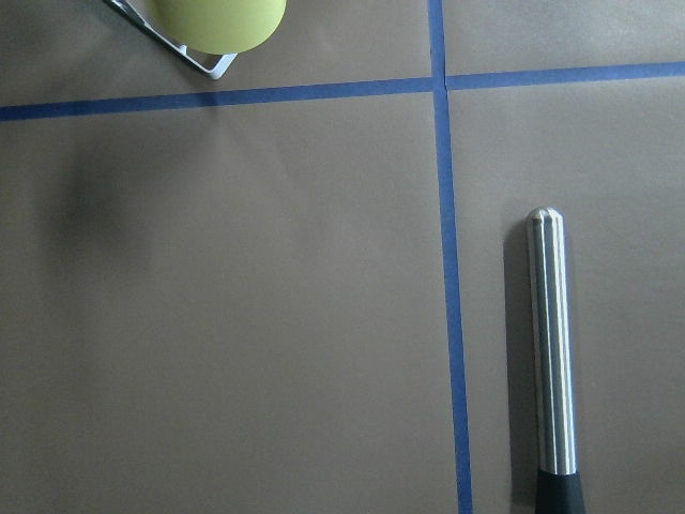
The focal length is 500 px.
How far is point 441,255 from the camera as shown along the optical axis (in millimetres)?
341

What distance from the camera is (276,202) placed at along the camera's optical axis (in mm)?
341

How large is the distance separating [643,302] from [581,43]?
7.18 inches

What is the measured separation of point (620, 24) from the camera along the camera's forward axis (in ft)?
1.11

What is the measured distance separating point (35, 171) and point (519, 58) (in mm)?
341

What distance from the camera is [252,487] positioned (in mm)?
343

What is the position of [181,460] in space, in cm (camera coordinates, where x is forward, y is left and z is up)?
(34.3, 11.1, -13.9)

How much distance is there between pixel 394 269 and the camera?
34.1 centimetres

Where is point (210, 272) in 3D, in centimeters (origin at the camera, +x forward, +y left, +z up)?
(34.2, 9.1, -0.9)

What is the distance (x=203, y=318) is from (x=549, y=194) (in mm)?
252

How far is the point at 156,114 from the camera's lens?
341mm

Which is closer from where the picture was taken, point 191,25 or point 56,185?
point 191,25

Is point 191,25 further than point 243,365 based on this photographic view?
No

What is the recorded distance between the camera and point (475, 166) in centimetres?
34.0

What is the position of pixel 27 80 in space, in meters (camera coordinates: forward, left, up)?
(0.341, 0.217, 0.123)

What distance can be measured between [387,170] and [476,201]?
0.211 ft

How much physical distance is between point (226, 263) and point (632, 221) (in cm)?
27.9

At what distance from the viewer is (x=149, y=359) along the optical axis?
34.2cm

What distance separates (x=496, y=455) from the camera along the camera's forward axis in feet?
1.12

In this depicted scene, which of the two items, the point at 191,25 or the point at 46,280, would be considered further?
the point at 46,280

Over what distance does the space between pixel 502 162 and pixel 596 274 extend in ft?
0.33
